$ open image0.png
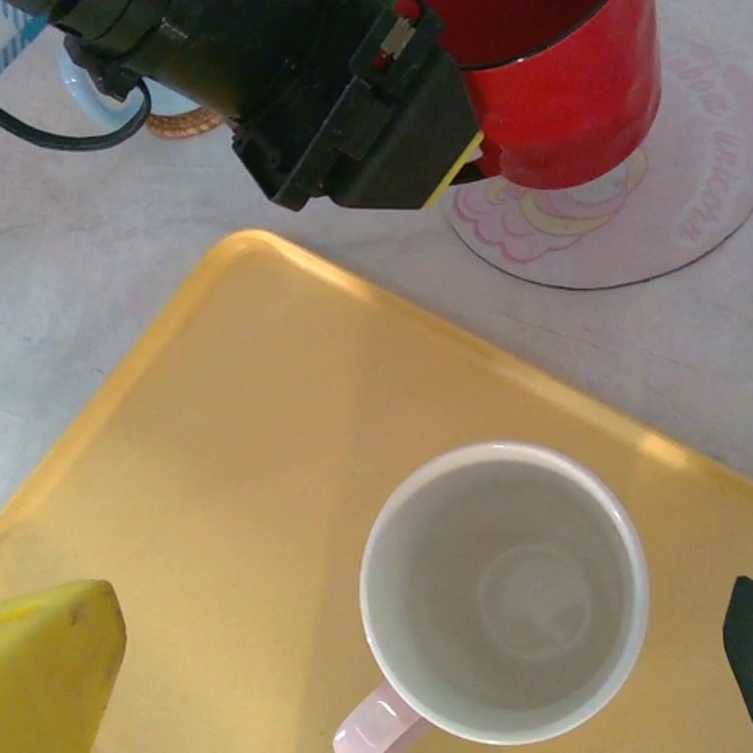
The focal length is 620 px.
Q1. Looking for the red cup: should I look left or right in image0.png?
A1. right

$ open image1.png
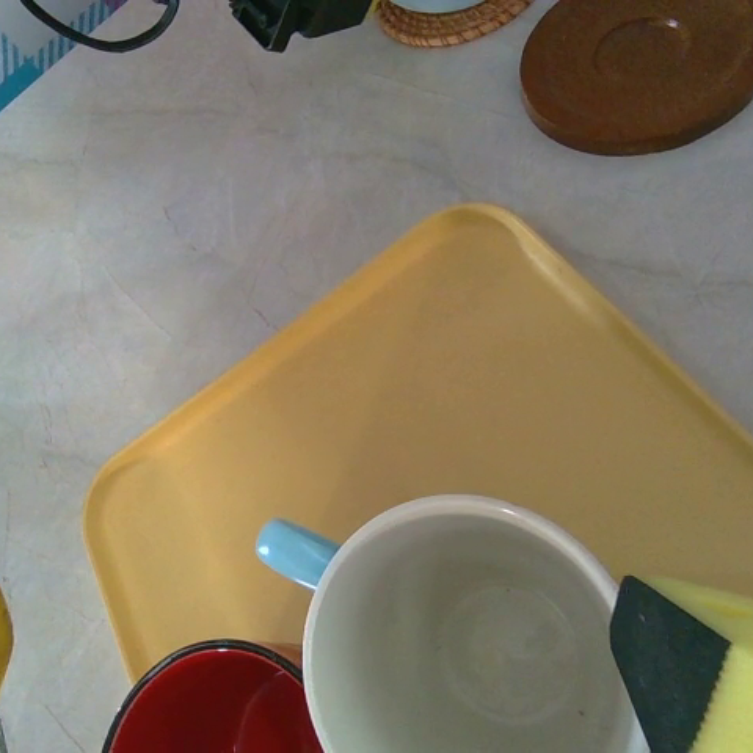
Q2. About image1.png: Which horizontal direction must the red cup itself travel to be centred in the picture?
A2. right

